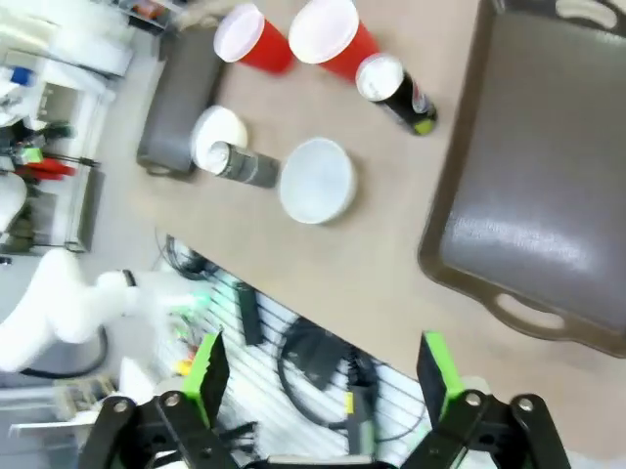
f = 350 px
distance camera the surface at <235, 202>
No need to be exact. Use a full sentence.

The depth of the surface at <235, 202> is 619 mm.

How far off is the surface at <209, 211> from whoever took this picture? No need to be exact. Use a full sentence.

The camera's distance to the surface at <209, 211> comes out to 663 mm.

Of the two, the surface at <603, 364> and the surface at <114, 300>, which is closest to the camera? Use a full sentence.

Weighing the surface at <603, 364> against the surface at <114, 300> for camera distance, the nearer is the surface at <603, 364>.

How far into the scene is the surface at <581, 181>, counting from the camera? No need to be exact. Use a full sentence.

Measured from the camera, the surface at <581, 181> is 298 mm away.

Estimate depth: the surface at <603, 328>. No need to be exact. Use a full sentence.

The camera is separated from the surface at <603, 328> by 273 mm.

